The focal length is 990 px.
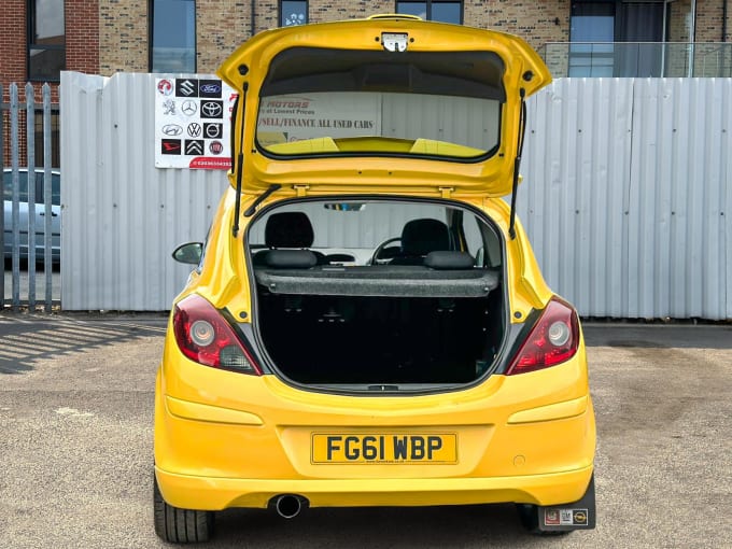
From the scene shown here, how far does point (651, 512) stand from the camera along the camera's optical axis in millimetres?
4625

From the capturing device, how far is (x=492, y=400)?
149 inches

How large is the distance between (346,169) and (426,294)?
65cm

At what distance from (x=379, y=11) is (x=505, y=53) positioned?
1776 cm

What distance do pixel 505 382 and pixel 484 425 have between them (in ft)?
0.65

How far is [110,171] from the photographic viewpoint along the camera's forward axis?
11.1 m

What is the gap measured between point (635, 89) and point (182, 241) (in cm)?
539

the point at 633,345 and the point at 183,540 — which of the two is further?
the point at 633,345

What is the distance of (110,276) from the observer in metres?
11.2

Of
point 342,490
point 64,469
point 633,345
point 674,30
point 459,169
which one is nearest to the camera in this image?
point 342,490

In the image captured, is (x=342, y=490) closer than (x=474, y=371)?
Yes

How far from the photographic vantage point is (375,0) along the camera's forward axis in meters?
21.3

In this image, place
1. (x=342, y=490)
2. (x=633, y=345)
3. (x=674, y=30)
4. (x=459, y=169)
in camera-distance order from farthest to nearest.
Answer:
(x=674, y=30) → (x=633, y=345) → (x=459, y=169) → (x=342, y=490)

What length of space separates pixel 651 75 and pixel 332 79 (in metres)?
16.5

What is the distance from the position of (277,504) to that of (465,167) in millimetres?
1716

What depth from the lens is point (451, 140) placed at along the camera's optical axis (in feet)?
14.9

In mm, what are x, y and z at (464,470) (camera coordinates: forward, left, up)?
(3752, -373, -744)

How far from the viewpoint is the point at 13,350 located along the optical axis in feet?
29.7

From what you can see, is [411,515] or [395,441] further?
[411,515]

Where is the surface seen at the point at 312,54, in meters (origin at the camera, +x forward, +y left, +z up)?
(4.12, 0.22, 0.92)

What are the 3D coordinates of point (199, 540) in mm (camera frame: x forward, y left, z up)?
(4137, 695, -1113)

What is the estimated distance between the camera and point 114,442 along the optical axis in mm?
5863

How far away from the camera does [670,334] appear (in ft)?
35.1
